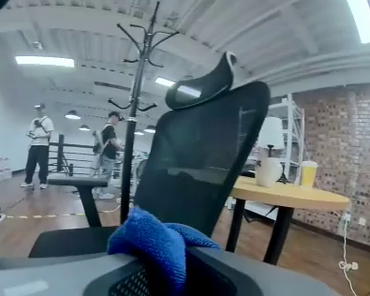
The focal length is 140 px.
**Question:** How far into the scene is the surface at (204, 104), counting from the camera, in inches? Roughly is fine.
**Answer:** 19 inches.

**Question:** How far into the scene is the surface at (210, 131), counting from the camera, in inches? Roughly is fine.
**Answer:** 16 inches.

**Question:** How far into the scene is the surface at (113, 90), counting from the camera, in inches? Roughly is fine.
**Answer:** 155 inches.

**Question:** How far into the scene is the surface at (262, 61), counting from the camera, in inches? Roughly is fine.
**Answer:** 99 inches.

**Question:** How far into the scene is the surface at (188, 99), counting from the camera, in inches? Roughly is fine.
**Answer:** 23 inches.

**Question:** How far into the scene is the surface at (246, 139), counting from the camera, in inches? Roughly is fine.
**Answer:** 12 inches.

